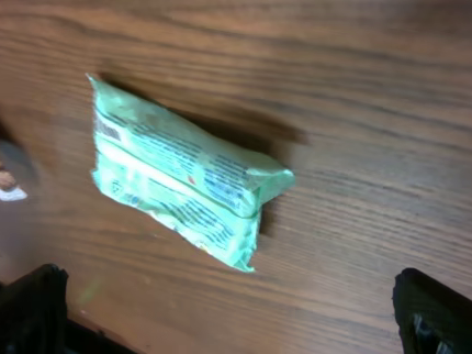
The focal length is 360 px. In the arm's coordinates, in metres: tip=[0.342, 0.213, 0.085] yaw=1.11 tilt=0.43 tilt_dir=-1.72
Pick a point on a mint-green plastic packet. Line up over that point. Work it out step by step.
Mint-green plastic packet: at (172, 172)
Going straight down, the gripper lands at: (320, 130)
Error right in the picture ≈ -0.070 m
Error up in the picture ≈ -0.028 m
Picture right, in the arm's axes = (cos(yaw), sin(yaw)) = (cos(1.11), sin(1.11)) = (0.445, 0.896)
Picture up, in the arm's axes = (-sin(yaw), cos(yaw)) = (-0.896, 0.445)
Move = error right × picture right + error up × picture up = -0.070 × (0.445, 0.896) + (-0.028) × (-0.896, 0.445) = (-0.006, -0.075) m
New position = tip + move = (0.342, 0.213) + (-0.006, -0.075) = (0.336, 0.138) m
Distance to move = √((-0.006)² + (-0.075)²) = 0.075 m
Already lined up (within 0.02 m)? 0.075 ≥ 0.02, so no
